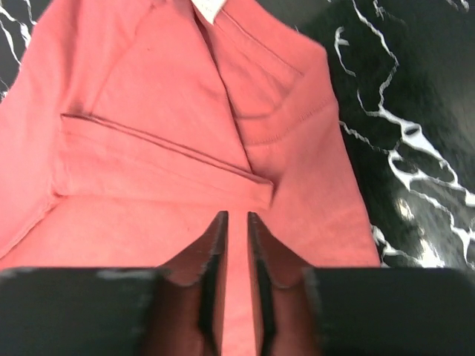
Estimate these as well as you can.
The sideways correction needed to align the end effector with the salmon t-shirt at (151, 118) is 0.068 m to the left.
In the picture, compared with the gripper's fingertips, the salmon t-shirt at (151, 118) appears higher.
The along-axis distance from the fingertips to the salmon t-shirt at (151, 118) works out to 0.103 m.
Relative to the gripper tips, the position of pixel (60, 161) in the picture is higher.
